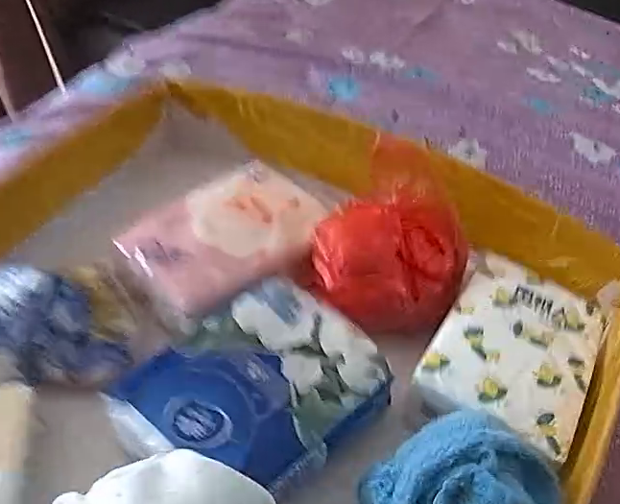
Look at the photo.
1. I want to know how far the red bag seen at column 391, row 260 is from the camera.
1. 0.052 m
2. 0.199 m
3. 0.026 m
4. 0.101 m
2.
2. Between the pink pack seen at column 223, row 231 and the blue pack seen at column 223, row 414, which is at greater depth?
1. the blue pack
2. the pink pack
2.
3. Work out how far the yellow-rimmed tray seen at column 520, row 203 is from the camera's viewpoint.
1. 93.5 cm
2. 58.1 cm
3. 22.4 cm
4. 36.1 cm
3.
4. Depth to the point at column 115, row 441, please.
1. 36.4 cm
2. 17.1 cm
2.
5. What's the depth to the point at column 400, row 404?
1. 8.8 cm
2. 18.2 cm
2.
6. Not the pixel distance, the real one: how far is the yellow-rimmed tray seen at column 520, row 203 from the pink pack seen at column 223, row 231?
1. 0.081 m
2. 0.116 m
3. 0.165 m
2.
